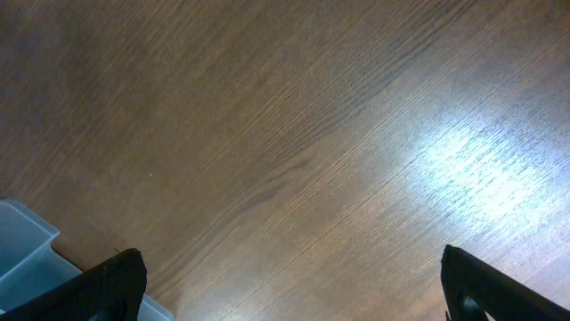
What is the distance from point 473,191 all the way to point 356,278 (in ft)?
0.525

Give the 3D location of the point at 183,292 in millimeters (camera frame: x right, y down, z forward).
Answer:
(-116, 156, 339)

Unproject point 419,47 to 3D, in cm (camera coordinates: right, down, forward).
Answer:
(12.9, -10.5, 27.1)

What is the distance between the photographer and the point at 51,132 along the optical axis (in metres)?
0.290

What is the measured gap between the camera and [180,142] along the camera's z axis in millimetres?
293

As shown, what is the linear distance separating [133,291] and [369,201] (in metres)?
0.262

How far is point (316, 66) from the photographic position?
27.5 cm

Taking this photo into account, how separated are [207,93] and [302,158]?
4.47 inches

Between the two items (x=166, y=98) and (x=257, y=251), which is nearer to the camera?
(x=166, y=98)

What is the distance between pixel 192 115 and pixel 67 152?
0.139 metres

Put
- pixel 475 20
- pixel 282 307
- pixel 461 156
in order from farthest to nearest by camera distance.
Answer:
pixel 282 307 → pixel 461 156 → pixel 475 20

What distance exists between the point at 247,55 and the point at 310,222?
0.183 meters

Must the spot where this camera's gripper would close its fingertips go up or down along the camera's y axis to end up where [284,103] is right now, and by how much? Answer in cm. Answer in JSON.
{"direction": "up", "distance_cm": 8.9}

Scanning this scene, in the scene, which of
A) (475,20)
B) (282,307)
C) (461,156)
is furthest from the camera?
(282,307)

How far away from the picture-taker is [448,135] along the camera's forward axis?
0.957 ft

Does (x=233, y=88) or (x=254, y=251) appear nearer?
(x=233, y=88)

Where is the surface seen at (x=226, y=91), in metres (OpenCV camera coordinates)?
(-0.054, -0.066, 0.280)

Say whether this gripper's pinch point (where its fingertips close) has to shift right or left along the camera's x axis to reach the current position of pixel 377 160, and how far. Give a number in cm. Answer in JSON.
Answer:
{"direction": "right", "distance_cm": 9.8}

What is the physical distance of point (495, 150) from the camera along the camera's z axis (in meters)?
0.296

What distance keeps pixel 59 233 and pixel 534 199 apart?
52.2cm

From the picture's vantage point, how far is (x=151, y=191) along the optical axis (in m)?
0.306

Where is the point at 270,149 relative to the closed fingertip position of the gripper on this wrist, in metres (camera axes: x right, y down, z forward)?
(-0.012, -0.045, 0.200)

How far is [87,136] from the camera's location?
291mm

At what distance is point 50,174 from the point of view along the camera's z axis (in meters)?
0.301

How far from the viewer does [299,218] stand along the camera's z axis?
31.5 cm

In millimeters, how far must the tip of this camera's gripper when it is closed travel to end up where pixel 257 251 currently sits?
241

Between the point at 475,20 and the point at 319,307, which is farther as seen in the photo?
the point at 319,307
